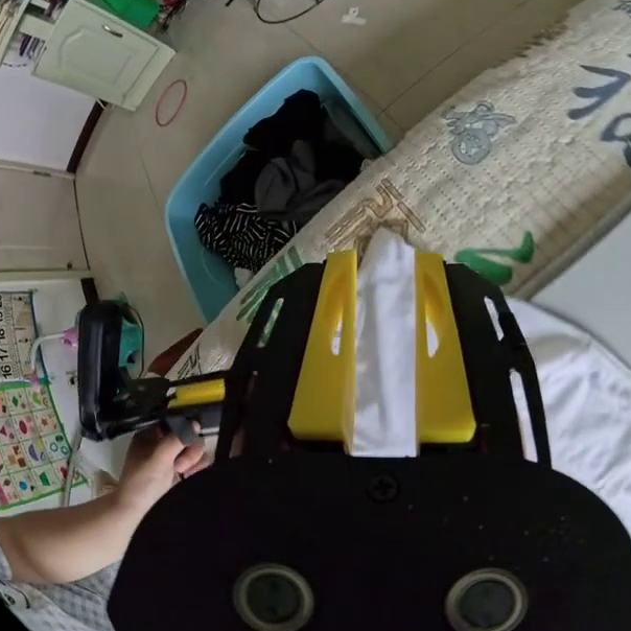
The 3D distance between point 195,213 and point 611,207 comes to 87.1 centimeters.
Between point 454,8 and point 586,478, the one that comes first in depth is point 586,478.
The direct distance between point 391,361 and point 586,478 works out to 21.1 centimeters.
